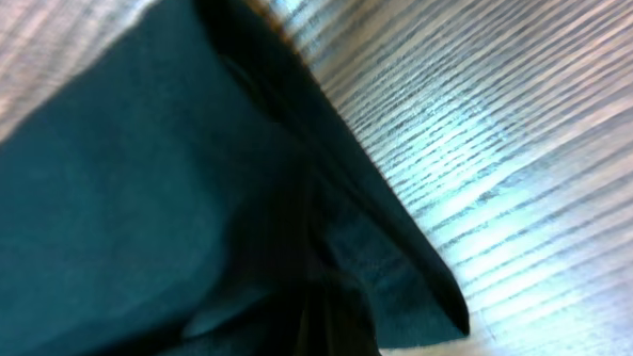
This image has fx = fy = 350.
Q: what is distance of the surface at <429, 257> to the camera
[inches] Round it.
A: 5 in
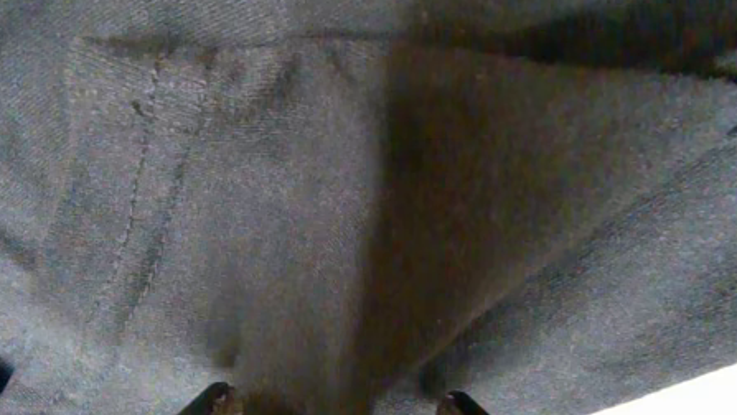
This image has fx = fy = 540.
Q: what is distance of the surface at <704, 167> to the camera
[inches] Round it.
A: 3 in
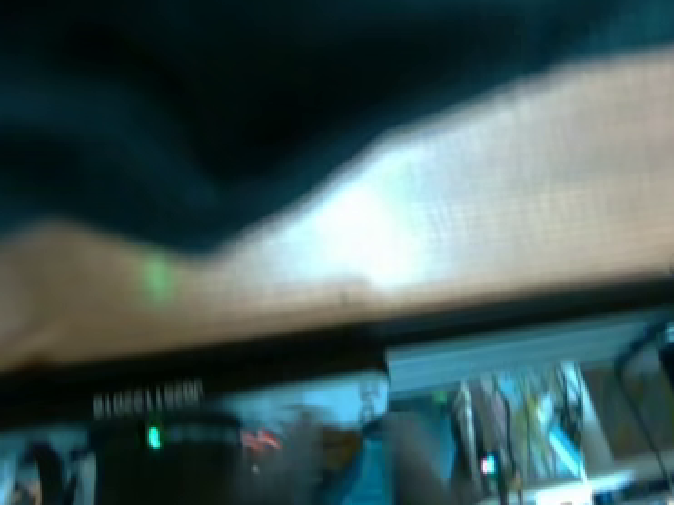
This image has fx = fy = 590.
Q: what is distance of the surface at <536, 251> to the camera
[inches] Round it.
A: 9 in
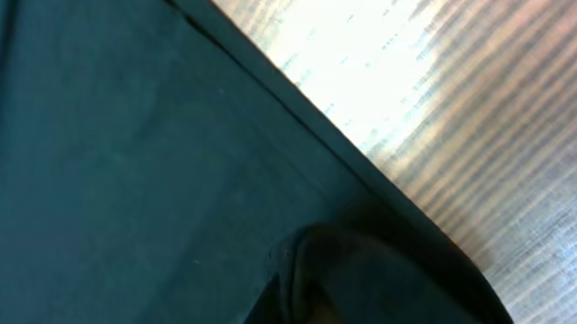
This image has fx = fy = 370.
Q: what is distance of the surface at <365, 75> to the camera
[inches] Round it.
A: 6 in
